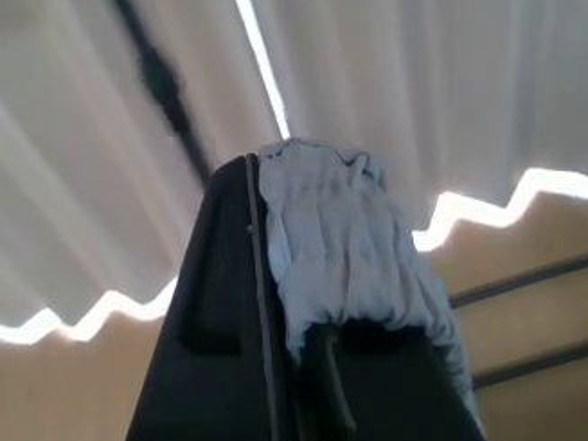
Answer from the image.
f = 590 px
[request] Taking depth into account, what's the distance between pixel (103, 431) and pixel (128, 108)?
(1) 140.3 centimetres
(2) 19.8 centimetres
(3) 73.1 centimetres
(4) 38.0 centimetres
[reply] (3)
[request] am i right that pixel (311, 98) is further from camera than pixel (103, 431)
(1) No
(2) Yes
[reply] (1)
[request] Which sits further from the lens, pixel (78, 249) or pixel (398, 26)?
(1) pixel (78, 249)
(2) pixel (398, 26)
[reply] (1)
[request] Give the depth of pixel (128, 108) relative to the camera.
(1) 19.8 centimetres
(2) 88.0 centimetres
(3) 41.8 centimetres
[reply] (2)
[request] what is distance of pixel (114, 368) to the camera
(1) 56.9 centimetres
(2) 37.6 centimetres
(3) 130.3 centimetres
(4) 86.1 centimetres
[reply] (3)
